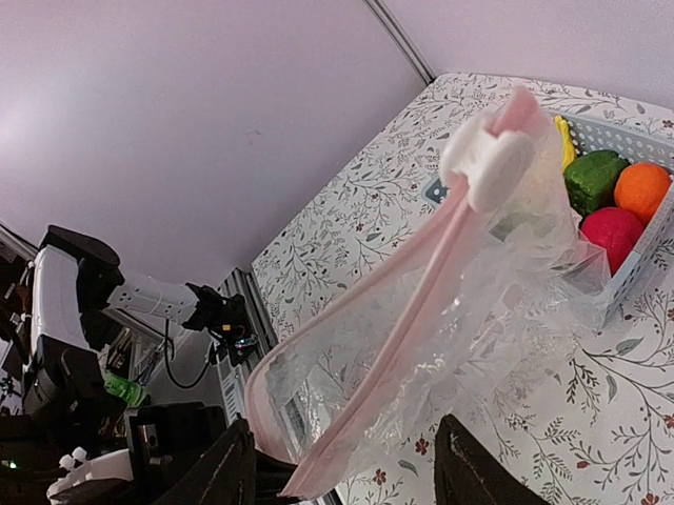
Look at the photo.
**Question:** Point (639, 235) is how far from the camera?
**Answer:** It's 0.259 m away.

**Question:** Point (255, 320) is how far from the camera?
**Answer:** It's 0.717 m away.

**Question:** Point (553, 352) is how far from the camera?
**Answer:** It's 0.317 m away.

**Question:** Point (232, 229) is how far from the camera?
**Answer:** It's 0.870 m away.

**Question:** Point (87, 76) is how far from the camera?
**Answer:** It's 0.583 m away.

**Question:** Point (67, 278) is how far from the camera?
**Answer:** It's 0.318 m away.

